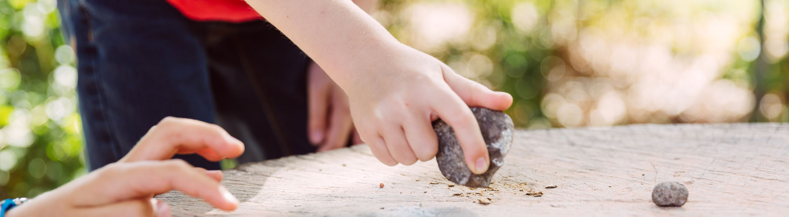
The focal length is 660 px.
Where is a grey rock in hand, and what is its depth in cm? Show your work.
Location: (492, 139)
Endpoints: (441, 173), (511, 119)
Span in pixels = √((511 − 441)² + (173 − 119)²) = 88 px
True span ≈ 6.3 cm
Depth = focal length × true span ÷ span in pixels = 660 × 6.3 ÷ 88 = 47.2 cm
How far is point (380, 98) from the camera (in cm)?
44.7
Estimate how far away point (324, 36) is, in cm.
46.9
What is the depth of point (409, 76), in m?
0.445
